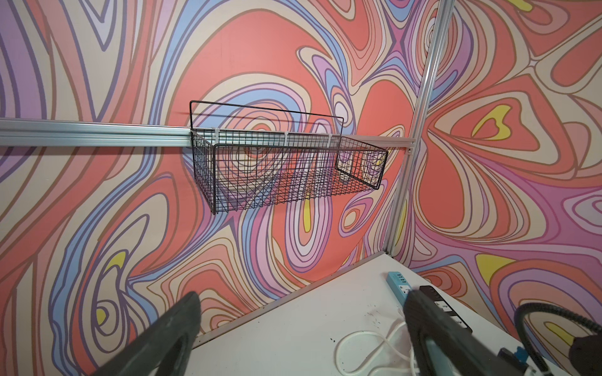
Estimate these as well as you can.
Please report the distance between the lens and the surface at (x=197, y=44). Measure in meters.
0.374
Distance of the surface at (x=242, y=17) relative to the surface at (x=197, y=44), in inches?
4.1
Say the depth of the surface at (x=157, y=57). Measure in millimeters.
346
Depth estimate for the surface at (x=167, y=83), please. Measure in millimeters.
363
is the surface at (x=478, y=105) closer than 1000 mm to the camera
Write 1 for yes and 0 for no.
1
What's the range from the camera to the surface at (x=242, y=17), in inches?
16.0
